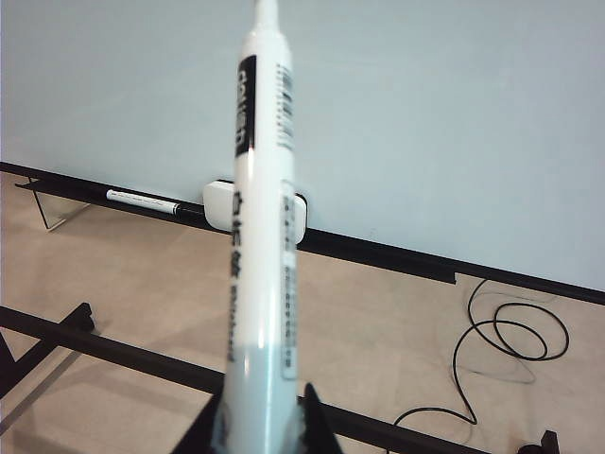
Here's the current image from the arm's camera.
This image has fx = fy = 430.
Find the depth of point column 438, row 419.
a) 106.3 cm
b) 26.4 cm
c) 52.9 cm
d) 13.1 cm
a) 106.3 cm
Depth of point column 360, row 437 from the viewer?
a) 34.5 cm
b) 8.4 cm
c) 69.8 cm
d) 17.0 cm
c) 69.8 cm
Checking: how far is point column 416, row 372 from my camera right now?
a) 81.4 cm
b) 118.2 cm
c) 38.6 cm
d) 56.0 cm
b) 118.2 cm
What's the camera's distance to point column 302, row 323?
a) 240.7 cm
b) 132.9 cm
b) 132.9 cm
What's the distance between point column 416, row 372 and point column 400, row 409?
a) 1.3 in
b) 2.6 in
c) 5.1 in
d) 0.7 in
c) 5.1 in
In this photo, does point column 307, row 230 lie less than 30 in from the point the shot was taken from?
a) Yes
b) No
a) Yes
